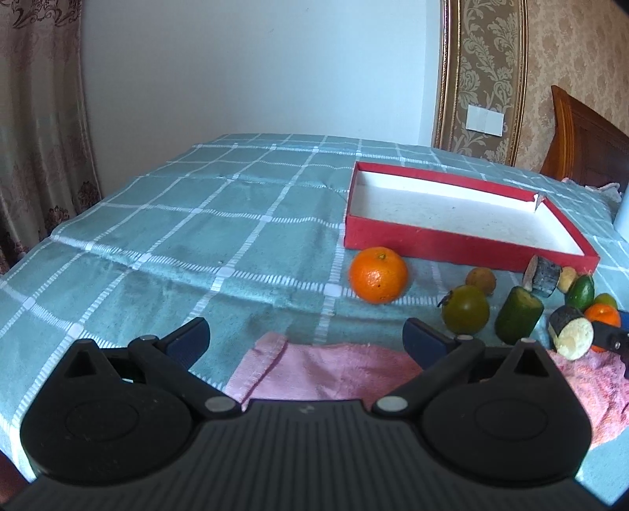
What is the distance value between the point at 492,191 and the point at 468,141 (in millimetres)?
630

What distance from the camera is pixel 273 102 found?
2.798 ft

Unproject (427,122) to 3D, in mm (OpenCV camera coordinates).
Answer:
(405, -425, 862)

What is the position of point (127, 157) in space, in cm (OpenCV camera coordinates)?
(-64.6, -33.3, 88.3)

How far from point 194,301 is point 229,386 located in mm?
88

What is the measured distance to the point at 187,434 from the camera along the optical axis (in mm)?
47

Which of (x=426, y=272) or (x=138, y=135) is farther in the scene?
(x=138, y=135)

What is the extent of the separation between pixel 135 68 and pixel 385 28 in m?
0.838

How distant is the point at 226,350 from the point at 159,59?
987mm

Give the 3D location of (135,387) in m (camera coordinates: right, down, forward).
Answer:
(-0.043, 0.035, 0.059)

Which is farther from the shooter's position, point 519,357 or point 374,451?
point 519,357

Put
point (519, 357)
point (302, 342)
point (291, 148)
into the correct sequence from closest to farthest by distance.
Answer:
point (519, 357) → point (302, 342) → point (291, 148)

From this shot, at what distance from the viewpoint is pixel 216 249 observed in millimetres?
268

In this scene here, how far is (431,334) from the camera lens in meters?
0.108

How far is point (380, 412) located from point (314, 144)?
0.642 metres

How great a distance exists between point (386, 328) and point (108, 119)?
1.103m

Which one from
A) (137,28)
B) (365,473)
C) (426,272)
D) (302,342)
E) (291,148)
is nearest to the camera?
(365,473)

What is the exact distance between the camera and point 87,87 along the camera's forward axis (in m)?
0.712

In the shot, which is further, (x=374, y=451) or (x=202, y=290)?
(x=202, y=290)

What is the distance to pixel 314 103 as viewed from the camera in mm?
863

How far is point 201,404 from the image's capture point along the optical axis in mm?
60

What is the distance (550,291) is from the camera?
7.76 inches

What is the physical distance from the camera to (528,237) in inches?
11.97
